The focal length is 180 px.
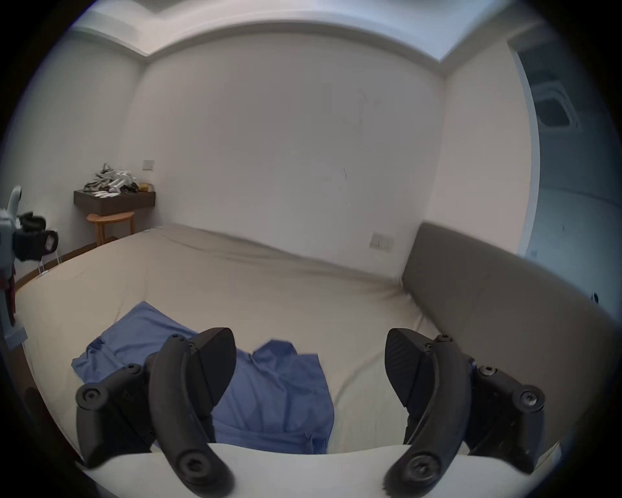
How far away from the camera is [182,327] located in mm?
462

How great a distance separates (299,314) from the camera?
715 mm

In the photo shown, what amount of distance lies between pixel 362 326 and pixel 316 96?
145.6 cm

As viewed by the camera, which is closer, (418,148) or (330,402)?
(330,402)

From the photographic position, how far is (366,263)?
1.351m

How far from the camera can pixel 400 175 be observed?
115.6 cm

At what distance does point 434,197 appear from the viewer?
1125 mm

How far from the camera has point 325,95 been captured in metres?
1.007

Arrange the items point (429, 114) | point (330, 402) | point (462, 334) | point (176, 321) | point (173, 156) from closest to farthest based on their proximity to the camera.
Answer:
point (330, 402) < point (176, 321) < point (462, 334) < point (429, 114) < point (173, 156)

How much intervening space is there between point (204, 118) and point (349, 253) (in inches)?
62.68

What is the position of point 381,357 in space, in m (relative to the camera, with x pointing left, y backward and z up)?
(-0.255, -0.561, -0.391)

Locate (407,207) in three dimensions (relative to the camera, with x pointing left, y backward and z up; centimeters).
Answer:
(-70.8, -121.6, 31.2)

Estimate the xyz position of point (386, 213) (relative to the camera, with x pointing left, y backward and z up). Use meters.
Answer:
(-0.548, -1.241, 0.256)

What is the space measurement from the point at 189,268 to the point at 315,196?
0.904 m

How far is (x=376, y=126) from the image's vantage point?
1.061 metres

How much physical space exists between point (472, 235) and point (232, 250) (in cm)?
141.9

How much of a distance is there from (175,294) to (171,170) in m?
1.257

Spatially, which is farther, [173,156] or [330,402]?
[173,156]

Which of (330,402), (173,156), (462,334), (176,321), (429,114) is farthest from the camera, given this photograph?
(173,156)

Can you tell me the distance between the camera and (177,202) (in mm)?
1285

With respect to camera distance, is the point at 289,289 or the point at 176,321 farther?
the point at 289,289

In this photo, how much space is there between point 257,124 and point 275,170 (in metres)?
0.390

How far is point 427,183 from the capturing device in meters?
1.153
